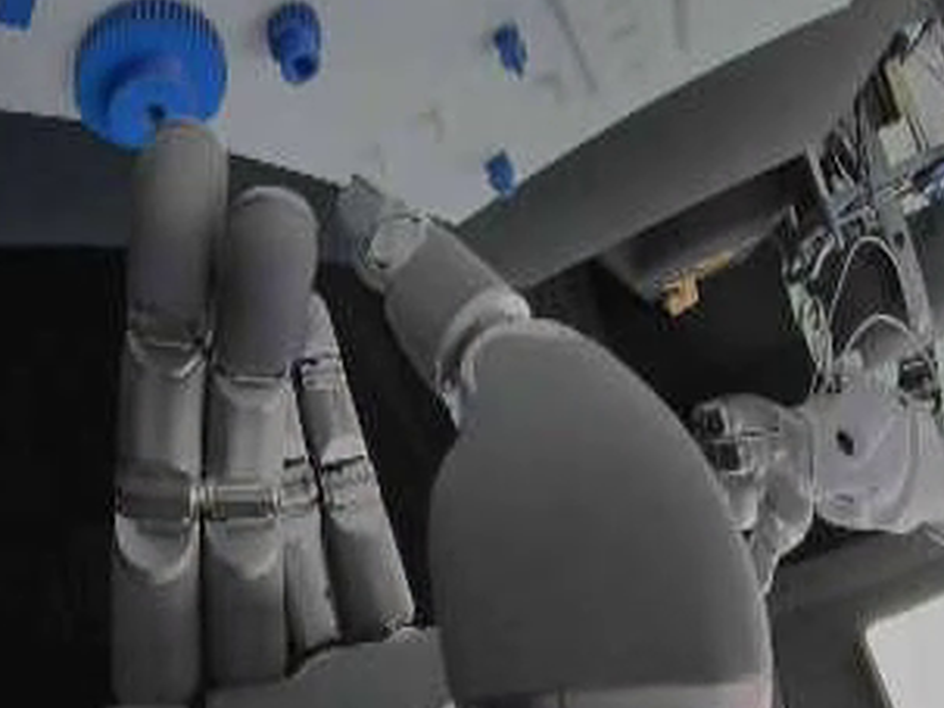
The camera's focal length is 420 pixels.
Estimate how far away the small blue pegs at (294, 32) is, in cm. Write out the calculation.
Physical span ≈ 2.7 cm
Edges: (294, 1), (294, 82)
Span in the image = 82 - 1 = 81 px
Distance from the camera = focal length × physical span / span in the image = 420 × 2.7 / 81 = 14.0 cm
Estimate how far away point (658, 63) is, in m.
0.218
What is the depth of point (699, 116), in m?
0.311
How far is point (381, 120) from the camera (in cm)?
21.5
